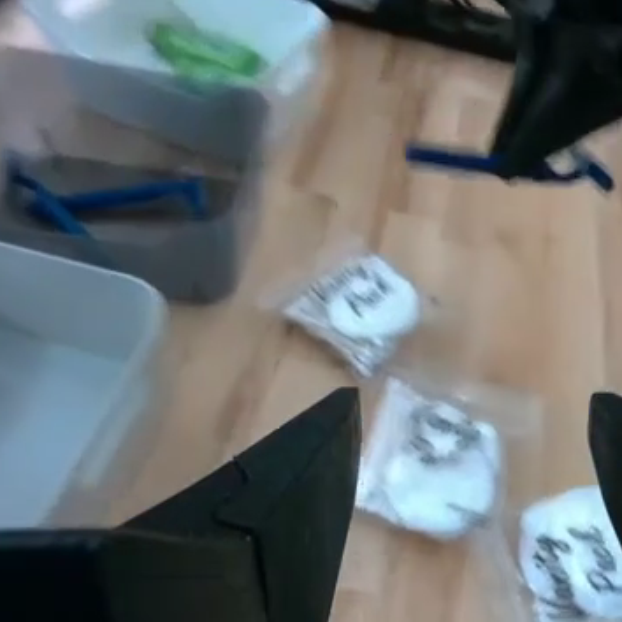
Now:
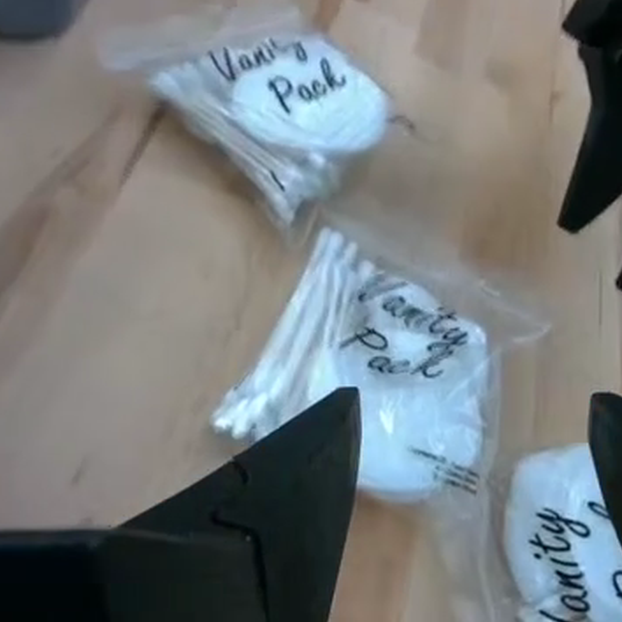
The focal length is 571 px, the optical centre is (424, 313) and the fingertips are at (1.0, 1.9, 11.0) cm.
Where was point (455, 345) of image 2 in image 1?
[474, 439]
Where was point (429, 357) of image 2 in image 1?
[457, 449]
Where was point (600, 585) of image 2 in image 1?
[579, 581]
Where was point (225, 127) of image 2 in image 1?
[326, 330]
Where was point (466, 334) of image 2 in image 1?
[480, 432]
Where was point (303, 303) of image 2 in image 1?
[379, 426]
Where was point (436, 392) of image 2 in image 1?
[463, 470]
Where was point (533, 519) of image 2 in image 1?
[533, 543]
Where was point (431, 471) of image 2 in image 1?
[460, 518]
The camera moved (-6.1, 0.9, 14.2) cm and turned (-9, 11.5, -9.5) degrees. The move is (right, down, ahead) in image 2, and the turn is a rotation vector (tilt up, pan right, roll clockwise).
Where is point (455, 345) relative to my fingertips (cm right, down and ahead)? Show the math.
Same point in image 1: (474, 439)
Lens distortion: small
With the camera's turn undone = (474, 439) rotated by (9, -11.5, 9.5) degrees = (346, 345)
Parallax in x = 346 - 455 = -109 px
Pixels from centre = 346 - 424 = -78 px
Depth = (focal length * move right - pixels from centre * move ahead) / parallax = (571 * (-6.1) - (-78) * 14.2) / (-109) = (-3483.1 - (-1107.6)) / (-109) = -2375.5 / (-109) = 21.8 cm
Right of the camera = (x - centre x) * depth / focal length = (455 - 424) * 21.8 / 571 = 1.2 cm
Down from the camera = (y - centre y) * depth / focal length = (345 - 313) * 21.8 / 571 = 1.2 cm
Offset = (right, down, depth) - fingertips = (1.2, 1.2, 21.8) - (1.0, 1.9, 11.0) = (0.2, -0.7, 10.8) cm
Between the fingers? no
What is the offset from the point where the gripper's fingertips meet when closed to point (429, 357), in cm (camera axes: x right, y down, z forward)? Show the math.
Same point in image 1: (457, 449)
Lens distortion: small
With the camera's turn undone = (457, 449) rotated by (9, -11.5, 9.5) degrees = (327, 352)
Parallax in x = 327 - 429 = -102 px
Pixels from centre = 327 - 424 = -97 px
Depth = (focal length * move right - pixels from centre * move ahead) / parallax = (571 * (-6.1) - (-97) * 14.2) / (-102) = (-3483.1 - (-1377.4)) / (-102) = -2105.7 / (-102) = 20.6 cm
Right of the camera = (x - centre x) * depth / focal length = (429 - 424) * 20.6 / 571 = 0.2 cm
Down from the camera = (y - centre y) * depth / focal length = (357 - 313) * 20.6 / 571 = 1.6 cm
Offset = (right, down, depth) - fingertips = (0.2, 1.6, 20.6) - (1.0, 1.9, 11.0) = (-0.8, -0.3, 9.6) cm
Between the fingers? no
